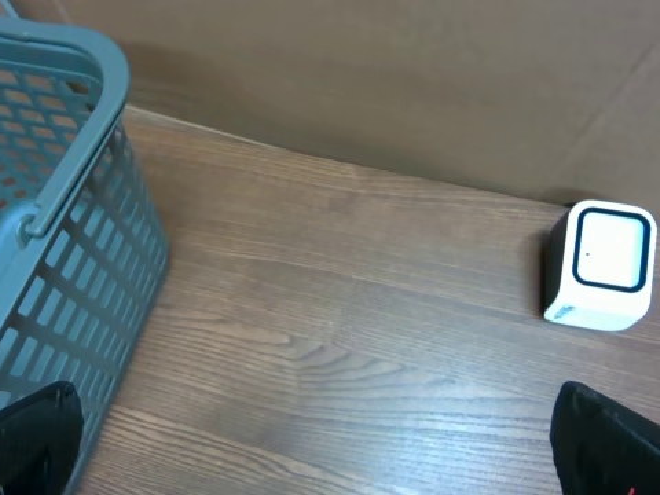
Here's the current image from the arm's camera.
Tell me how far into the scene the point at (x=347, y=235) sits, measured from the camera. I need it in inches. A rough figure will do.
approximately 23 inches
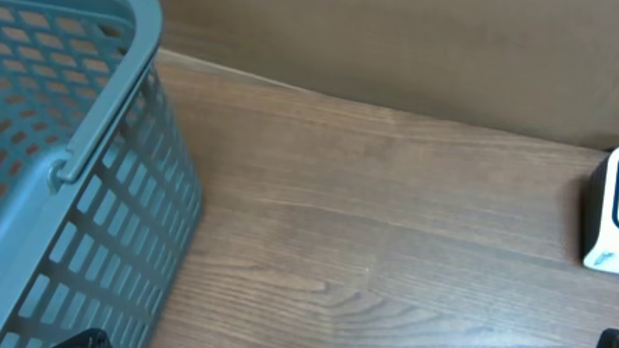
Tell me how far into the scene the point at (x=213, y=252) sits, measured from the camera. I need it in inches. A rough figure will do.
approximately 22 inches
